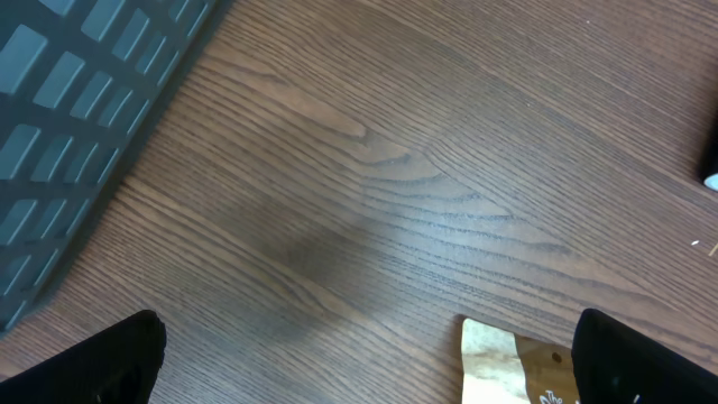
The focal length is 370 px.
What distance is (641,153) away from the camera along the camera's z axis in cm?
29.7

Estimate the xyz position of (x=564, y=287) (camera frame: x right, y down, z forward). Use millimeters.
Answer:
(163, 68, 289)

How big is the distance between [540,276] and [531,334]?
0.046 metres

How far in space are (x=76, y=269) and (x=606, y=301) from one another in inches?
16.26

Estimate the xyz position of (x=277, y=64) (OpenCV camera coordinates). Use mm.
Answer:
(-66, -109, 286)

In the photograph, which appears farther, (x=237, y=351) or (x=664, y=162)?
(x=664, y=162)

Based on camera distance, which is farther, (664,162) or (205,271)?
(664,162)

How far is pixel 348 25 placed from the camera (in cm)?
29.1

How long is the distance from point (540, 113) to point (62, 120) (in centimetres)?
31.7

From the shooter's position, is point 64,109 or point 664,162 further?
point 664,162

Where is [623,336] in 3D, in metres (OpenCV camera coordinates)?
(0.056, 0.028, 0.077)

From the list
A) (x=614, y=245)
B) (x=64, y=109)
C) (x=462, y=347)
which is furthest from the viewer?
(x=614, y=245)

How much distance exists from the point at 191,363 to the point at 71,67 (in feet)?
0.697

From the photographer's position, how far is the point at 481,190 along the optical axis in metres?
0.290

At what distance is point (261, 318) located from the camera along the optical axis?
0.909ft

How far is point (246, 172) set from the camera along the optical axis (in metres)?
0.281

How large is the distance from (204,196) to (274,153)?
0.063 m

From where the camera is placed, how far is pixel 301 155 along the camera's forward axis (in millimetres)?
284

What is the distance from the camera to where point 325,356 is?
0.278m

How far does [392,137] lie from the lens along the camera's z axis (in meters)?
0.288

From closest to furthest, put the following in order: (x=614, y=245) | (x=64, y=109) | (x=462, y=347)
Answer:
(x=64, y=109), (x=462, y=347), (x=614, y=245)

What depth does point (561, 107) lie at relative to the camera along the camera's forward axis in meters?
0.296

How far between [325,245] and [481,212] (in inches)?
4.94
